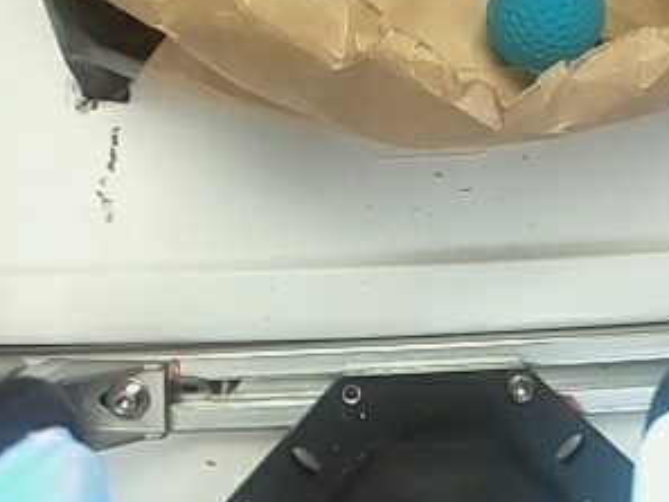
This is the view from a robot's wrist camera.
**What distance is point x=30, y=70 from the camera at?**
27.0 cm

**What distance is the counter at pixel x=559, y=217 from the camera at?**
27.1 cm

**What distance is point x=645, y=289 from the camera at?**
27.2 cm

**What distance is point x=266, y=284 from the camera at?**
27.4 cm

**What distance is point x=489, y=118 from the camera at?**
14.8 cm

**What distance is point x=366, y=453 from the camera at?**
25.5 cm

